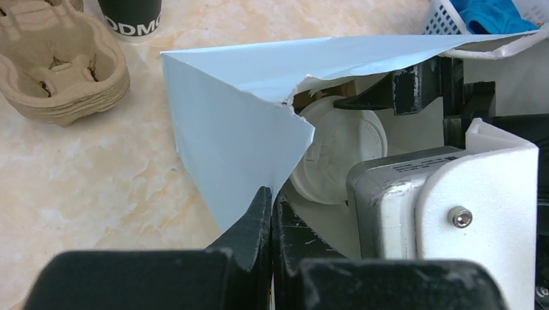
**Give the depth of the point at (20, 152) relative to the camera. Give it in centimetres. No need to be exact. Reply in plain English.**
The distance from the camera to the point at (20, 152) is 31 centimetres.

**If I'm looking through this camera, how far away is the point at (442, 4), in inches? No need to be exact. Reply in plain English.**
The camera is separated from the point at (442, 4) by 18 inches.

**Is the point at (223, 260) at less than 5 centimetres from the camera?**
Yes.

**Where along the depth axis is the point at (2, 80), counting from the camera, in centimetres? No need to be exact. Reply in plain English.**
The z-distance from the camera to the point at (2, 80) is 26 centimetres.

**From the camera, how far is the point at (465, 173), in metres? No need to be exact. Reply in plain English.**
From the viewpoint of this photo, the point at (465, 173) is 0.08 metres away.

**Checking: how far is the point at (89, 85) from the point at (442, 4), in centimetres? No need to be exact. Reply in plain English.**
The real-world distance between the point at (89, 85) and the point at (442, 4) is approximately 47 centimetres.

